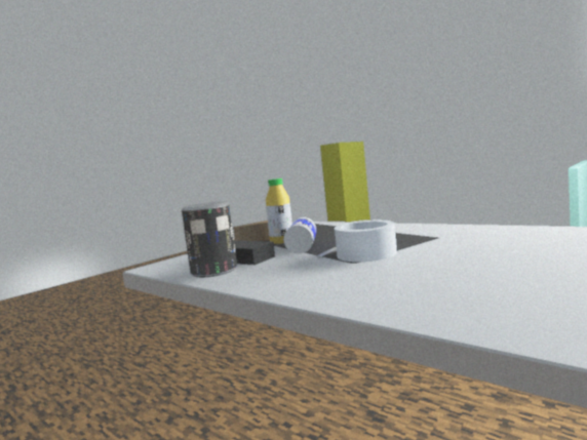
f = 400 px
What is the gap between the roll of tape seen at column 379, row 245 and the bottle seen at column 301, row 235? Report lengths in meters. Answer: approximately 0.052 m
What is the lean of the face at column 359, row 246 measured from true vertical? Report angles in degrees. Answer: approximately 0 deg
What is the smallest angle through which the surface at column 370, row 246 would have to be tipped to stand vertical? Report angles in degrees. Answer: approximately 0 deg
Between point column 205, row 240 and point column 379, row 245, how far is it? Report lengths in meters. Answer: approximately 0.262 m
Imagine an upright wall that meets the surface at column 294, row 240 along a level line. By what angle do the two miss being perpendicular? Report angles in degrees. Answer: approximately 90 deg
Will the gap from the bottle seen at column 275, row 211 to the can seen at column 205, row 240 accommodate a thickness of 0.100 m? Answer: yes
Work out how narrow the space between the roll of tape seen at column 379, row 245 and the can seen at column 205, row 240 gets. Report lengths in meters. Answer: approximately 0.164 m
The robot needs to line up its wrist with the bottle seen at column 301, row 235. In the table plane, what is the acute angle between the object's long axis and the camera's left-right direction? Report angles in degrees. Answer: approximately 84 deg
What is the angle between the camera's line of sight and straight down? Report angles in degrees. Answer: approximately 82 deg
